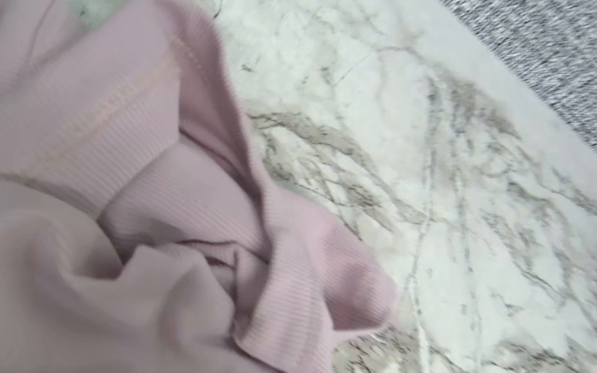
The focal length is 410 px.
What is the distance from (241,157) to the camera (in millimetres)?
160

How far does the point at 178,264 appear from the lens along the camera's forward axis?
0.119 metres

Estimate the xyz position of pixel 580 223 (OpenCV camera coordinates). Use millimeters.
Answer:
(245, 34, 394)

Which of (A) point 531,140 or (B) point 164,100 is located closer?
(B) point 164,100

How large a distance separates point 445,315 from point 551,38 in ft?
0.970

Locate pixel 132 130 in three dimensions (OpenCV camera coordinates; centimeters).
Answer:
(-5.1, -1.5, 12.4)

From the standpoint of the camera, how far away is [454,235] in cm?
29.5

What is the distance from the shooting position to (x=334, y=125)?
0.268m

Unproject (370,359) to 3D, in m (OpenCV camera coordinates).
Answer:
(0.039, 0.090, 0.222)

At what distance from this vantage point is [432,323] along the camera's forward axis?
0.256 meters

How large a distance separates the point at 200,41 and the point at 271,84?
0.308ft

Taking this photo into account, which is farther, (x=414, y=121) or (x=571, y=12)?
(x=571, y=12)

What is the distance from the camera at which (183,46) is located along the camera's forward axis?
0.158m

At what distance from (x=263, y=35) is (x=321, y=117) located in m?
0.057

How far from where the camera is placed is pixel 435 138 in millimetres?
320

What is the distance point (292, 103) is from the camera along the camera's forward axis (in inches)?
10.04

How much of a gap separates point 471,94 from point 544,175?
0.096 meters

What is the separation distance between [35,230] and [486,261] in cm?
29.1

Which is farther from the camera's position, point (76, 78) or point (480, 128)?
point (480, 128)

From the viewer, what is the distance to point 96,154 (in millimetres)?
114

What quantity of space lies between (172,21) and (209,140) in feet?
0.136

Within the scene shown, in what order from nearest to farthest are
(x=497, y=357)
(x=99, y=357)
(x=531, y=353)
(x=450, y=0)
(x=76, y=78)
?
(x=99, y=357) → (x=76, y=78) → (x=497, y=357) → (x=531, y=353) → (x=450, y=0)

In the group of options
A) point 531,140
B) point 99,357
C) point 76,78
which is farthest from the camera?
point 531,140
